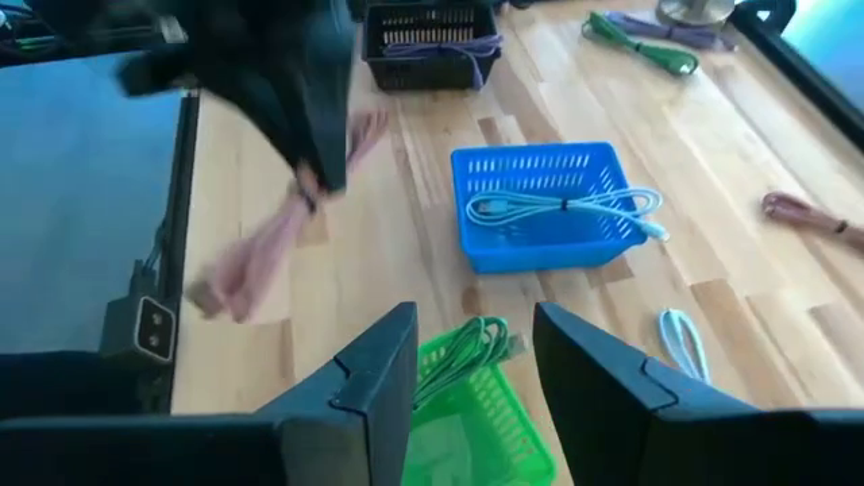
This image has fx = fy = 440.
Robot, how far are your fingertips from the green basket at [475, 443]? A rough figure will do. Answer in a sentence. The straight-line distance between the gripper tips and the green basket at [475, 443] is 26 centimetres.
Determine if the end effector, advanced 78 centimetres along its pointing direction, would still be short of the blue basket at [574, 174]. True or false? False.
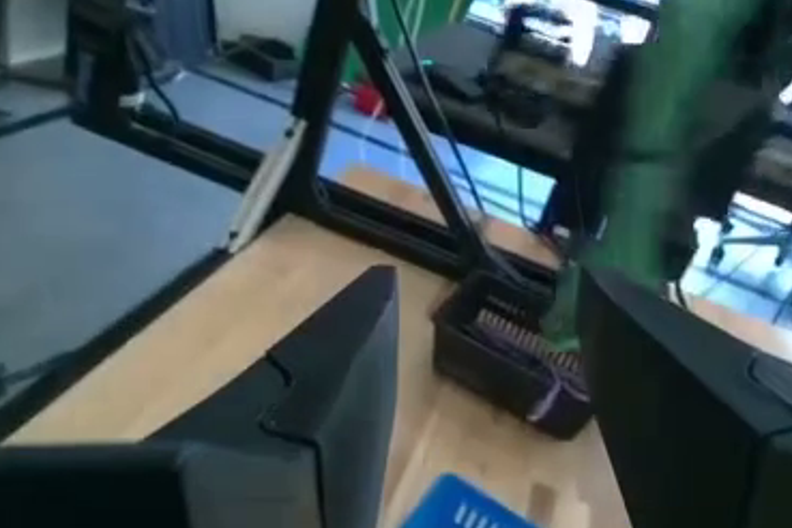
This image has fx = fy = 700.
Robot, how far are your fingertips from the blue basket at [458, 526]? A rough figure will do. Answer in a sentence. The straight-line distance between the gripper tips and the blue basket at [458, 526] is 37 centimetres.
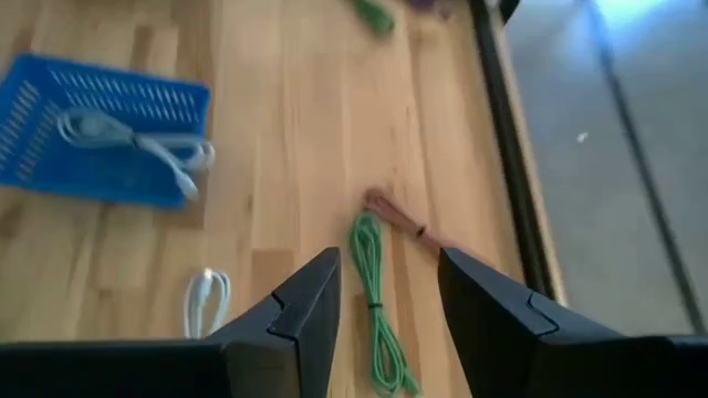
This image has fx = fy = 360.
Robot, how far are your fingertips from the blue basket at [50, 84]? A rough figure will do. Answer in a sentence. The straight-line distance between the gripper tips and the blue basket at [50, 84] is 37 centimetres.
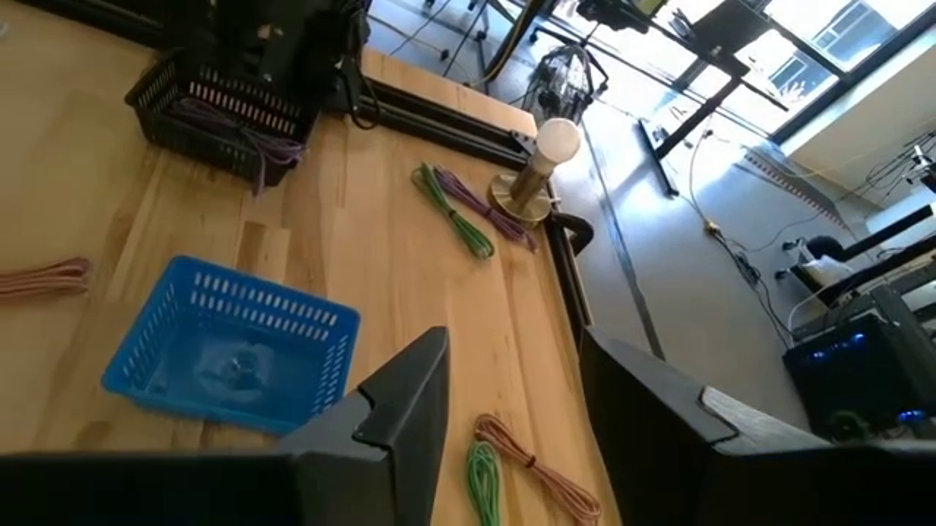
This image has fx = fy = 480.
Robot, how far are your fingertips from the blue basket at [236, 351]? A rough figure will do. Answer in a sentence. The straight-line distance between the gripper tips and the blue basket at [236, 351] is 37 centimetres.
